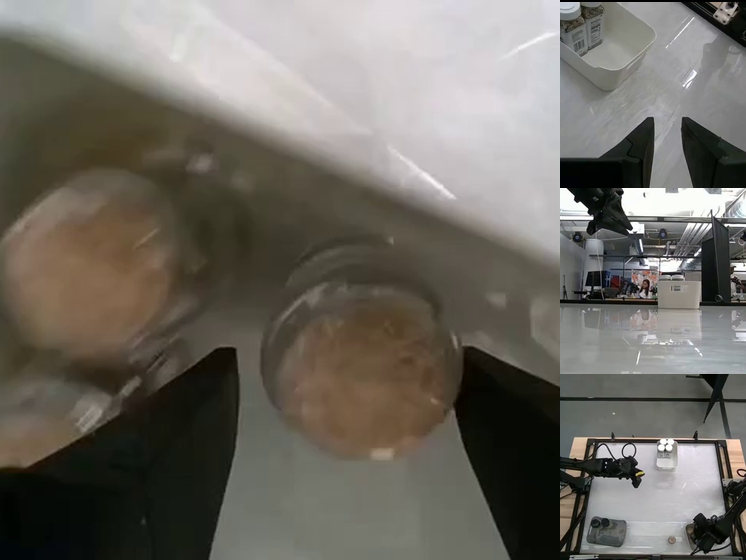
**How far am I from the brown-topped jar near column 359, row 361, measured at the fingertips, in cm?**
2.0 cm

